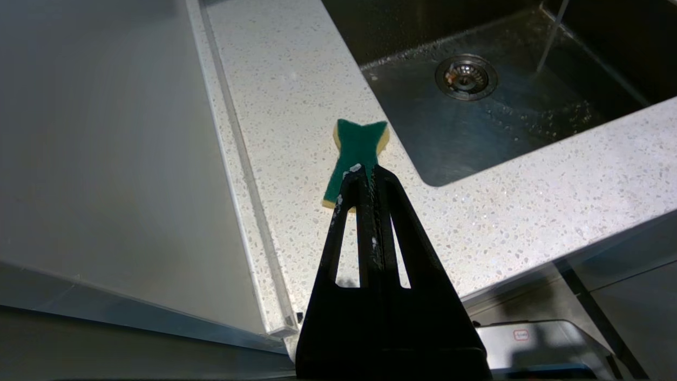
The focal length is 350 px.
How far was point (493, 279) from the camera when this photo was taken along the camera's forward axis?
0.29 m

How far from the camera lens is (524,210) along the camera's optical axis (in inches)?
12.53

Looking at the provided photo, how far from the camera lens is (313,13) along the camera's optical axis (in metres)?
0.48

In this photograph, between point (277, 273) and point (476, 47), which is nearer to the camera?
point (277, 273)

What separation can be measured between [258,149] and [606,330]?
116.6 centimetres

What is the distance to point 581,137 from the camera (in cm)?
34.9

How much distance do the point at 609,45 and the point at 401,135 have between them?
0.42 m

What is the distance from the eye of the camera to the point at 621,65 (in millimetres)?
638

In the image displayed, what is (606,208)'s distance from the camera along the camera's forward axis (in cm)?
31.3

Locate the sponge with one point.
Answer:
(356, 144)

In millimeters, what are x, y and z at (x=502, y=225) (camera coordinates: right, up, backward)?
(146, -31, -313)

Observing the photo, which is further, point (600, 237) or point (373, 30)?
point (373, 30)

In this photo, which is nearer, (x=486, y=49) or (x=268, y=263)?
(x=268, y=263)

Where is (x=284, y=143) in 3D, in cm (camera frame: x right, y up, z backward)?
(-5.8, 5.0, -37.6)

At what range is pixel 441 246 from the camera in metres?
0.31

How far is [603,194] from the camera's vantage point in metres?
0.32

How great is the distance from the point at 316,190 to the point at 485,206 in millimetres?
159

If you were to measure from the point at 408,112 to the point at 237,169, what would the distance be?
43.7cm
